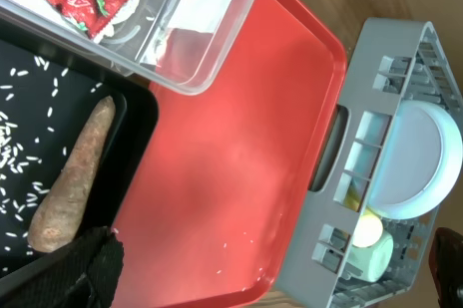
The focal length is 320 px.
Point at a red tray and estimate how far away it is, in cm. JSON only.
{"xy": [206, 223], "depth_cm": 38.3}
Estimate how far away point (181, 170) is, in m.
0.34
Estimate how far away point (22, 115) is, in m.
0.23
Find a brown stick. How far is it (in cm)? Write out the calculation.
Position in the image: (57, 218)
Endpoints: (42, 251), (112, 99)
Size in the image = √((112 - 42)² + (251 - 99)²) = 167 px
True size ≈ 12.4 cm
Distance = focal length · true size / size in the image = 320 · 12.4 / 167 = 23.8 cm
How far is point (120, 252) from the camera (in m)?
0.10
